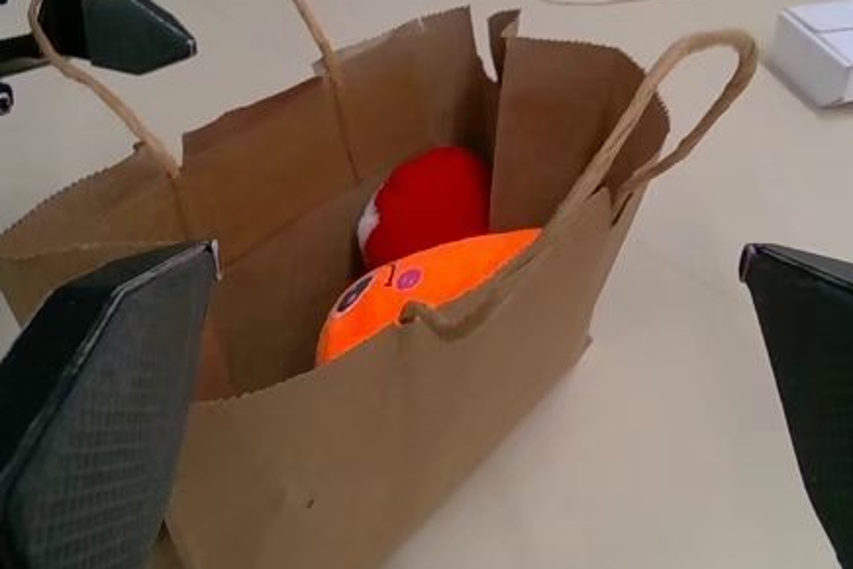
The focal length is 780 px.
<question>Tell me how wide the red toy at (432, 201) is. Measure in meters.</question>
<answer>0.054 m</answer>
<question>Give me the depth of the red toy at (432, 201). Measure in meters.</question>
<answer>0.292 m</answer>
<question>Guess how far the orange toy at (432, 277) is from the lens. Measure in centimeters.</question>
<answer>26.0 cm</answer>
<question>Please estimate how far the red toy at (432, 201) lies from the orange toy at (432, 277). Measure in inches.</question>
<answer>1.6 in</answer>
